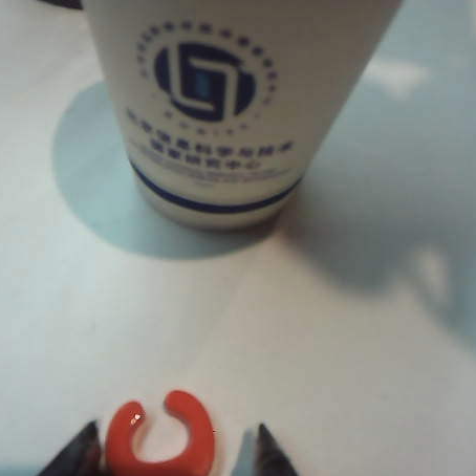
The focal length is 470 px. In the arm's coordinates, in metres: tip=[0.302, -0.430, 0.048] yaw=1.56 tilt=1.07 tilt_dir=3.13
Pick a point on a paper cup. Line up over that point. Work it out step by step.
Paper cup: pixel (219, 106)
Spot straight below the gripper: (178, 454)
Error right in the picture ≈ 0.007 m
Error up in the picture ≈ 0.050 m
Picture right, in the arm's axes = (cos(yaw), sin(yaw)) = (cos(1.56), sin(1.56)) = (0.011, 1.000)
Picture up, in the arm's axes = (-sin(yaw), cos(yaw)) = (-1.000, 0.011)
Move = error right · picture right + error up · picture up = 0.007 · (0.011, 1.000) + 0.050 · (-1.000, 0.011) = (-0.050, 0.008) m
New position = tip + move = (0.302, -0.430) + (-0.050, 0.008) = (0.252, -0.422) m
Distance to move = √((-0.050)² + 0.008²) = 0.051 m
Already lined up (within 0.02 m)? 0.051 ≥ 0.02, so no
